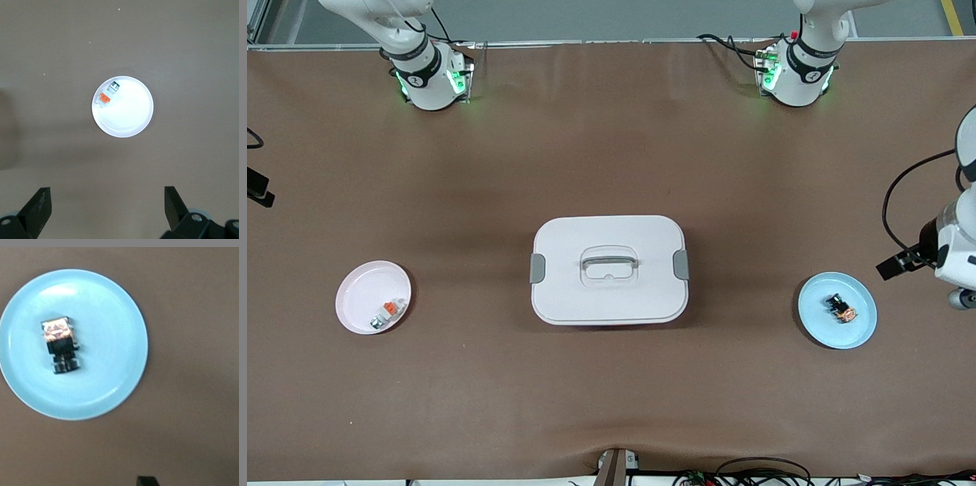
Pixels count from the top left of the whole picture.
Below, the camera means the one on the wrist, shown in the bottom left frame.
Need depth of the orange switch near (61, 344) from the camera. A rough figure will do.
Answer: I'd estimate 44 cm.
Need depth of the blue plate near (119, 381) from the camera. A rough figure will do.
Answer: I'd estimate 47 cm.
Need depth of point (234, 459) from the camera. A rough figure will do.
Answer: I'd estimate 50 cm.
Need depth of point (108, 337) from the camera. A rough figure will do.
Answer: I'd estimate 46 cm.
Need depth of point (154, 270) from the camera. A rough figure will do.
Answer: I'd estimate 46 cm.
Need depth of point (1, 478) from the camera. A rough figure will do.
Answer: I'd estimate 49 cm.
